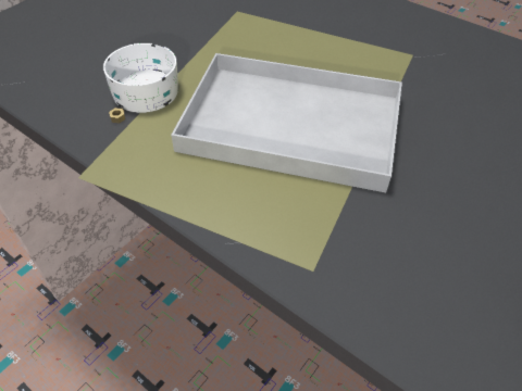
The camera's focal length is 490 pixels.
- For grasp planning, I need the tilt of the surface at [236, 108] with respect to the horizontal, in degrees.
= 0
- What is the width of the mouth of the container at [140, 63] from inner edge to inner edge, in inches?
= 3.2
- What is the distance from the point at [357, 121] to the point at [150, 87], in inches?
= 9.4
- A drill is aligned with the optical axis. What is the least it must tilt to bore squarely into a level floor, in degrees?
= 40
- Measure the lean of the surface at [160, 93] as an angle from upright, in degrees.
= 3
